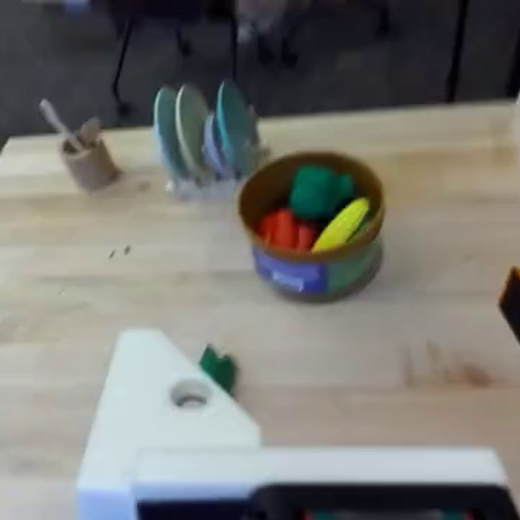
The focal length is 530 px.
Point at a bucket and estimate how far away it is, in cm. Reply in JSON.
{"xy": [324, 275], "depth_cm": 48.3}
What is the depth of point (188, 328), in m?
0.543
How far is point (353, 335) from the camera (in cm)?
50.8
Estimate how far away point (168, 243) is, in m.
0.622
